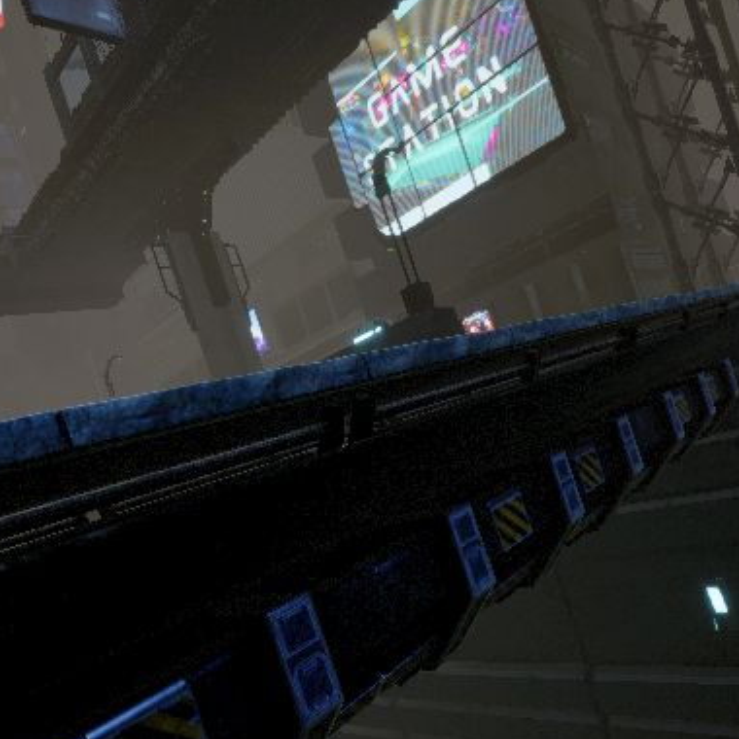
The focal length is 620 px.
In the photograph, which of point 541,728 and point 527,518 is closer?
point 527,518

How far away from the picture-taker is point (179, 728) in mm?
2394

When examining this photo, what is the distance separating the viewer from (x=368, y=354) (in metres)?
2.74

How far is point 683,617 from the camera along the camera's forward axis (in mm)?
10230

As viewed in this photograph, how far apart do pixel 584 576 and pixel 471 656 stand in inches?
153

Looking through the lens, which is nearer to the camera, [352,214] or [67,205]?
[67,205]

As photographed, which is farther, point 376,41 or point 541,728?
point 376,41

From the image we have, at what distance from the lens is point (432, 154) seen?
81.1 feet

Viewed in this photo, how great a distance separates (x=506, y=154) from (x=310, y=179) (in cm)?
1618

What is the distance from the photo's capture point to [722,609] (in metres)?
9.68

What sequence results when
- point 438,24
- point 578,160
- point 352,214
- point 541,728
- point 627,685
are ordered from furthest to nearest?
point 352,214
point 438,24
point 578,160
point 541,728
point 627,685

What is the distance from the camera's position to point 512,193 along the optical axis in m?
22.9

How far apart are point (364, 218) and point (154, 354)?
114 feet

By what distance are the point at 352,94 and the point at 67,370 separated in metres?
43.2

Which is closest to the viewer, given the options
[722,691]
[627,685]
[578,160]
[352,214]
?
[722,691]

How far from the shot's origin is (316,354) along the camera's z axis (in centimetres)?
3818

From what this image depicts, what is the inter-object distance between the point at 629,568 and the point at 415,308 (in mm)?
8486

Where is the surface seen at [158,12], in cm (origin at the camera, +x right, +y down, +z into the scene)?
(-570, -973, 1862)

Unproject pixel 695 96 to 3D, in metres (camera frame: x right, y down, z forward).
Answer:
(29.95, -24.76, 56.89)

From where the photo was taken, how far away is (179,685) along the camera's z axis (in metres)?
2.45

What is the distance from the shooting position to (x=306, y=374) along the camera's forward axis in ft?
8.10

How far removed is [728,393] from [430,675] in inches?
390

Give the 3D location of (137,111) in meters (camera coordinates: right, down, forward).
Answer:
(-7.06, -7.85, 20.66)
